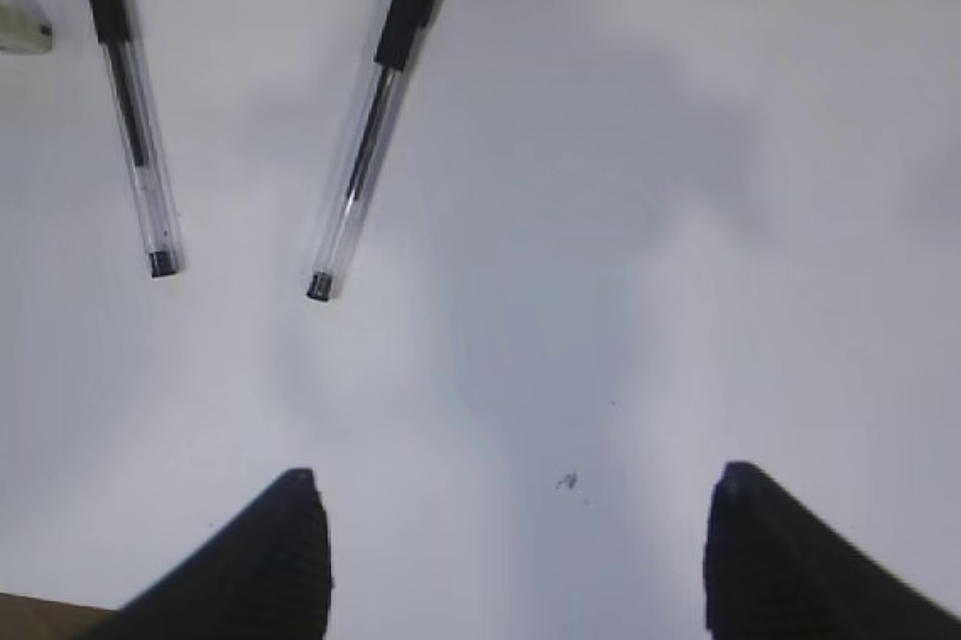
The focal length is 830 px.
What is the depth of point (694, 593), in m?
0.284
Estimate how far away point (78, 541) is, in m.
0.318
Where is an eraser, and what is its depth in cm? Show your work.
Position in the image: (9, 22)
Edges: (6, 52), (16, 9)
Apparent span = √((16 − 6)² + (52 − 9)²) = 44 px
Actual span ≈ 1.6 cm
Depth = focal length × actual span / apparent span = 830 × 1.6 / 44 = 30.2 cm
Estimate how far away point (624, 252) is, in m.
0.277
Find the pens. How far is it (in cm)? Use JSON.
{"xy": [122, 105], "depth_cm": 29.5}
